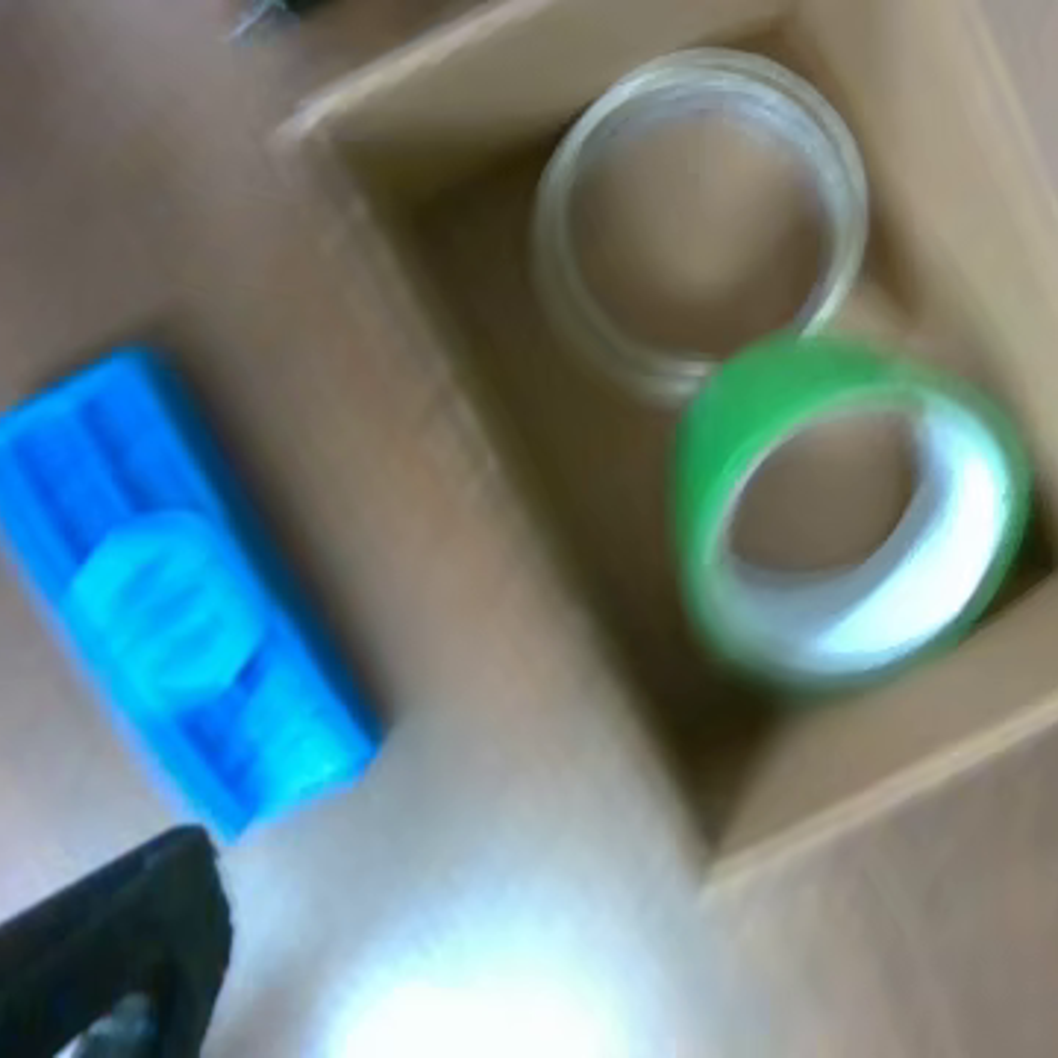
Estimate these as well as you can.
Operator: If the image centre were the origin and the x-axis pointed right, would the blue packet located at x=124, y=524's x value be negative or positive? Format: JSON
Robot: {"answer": "negative"}
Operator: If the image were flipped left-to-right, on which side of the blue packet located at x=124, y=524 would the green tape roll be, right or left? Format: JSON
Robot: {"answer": "left"}
